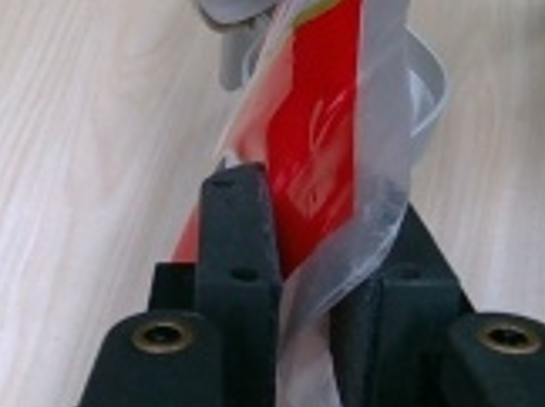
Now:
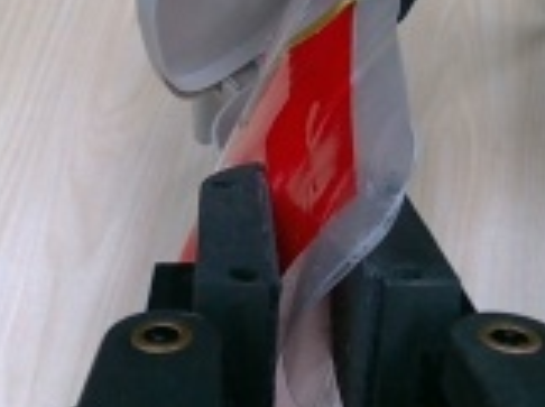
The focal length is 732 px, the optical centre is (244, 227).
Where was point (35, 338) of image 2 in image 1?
[49, 273]
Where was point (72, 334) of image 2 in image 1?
[86, 272]
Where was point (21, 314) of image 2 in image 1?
[37, 249]
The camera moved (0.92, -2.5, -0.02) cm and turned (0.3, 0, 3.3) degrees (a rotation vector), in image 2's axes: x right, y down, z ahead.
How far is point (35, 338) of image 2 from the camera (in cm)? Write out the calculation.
Match in image 1: (49, 273)
Lens distortion: small
With the camera's turn undone = (49, 273) rotated by (-0.3, 0, -3.3) degrees = (52, 288)
Parallax in y = 288 − 338 = -50 px
Pixels from centre = 288 − 227 = 61 px
Depth = (focal length × move down − pixels from centre × move ahead) / parallax = (732 × (-2.5) − 61 × (-0.02)) / (-50) = (-1830 − (-1.22)) / (-50) = -1828.78 / (-50) = 36.6 cm
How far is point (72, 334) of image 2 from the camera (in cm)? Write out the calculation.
Match in image 1: (86, 272)
Lens distortion: small
With the camera's turn undone = (86, 272) rotated by (-0.3, 0, -3.3) degrees = (89, 285)
Parallax in y = 285 − 334 = -49 px
Pixels from centre = 285 − 227 = 58 px
Depth = (focal length × move down − pixels from centre × move ahead) / parallax = (732 × (-2.5) − 58 × (-0.02)) / (-49) = (-1830 − (-1.16)) / (-49) = -1828.84 / (-49) = 37.3 cm
